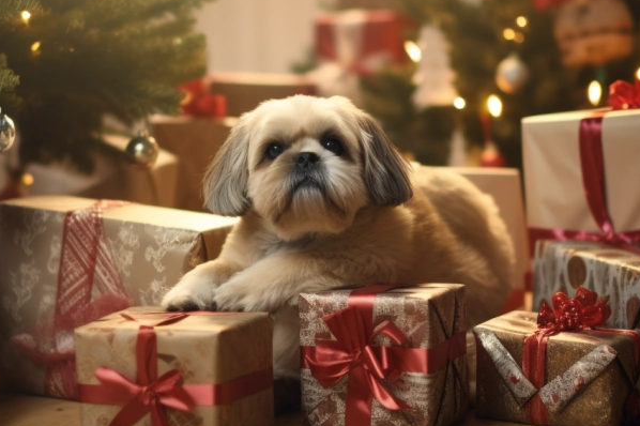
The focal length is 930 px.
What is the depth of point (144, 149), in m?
3.055
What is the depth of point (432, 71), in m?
4.383
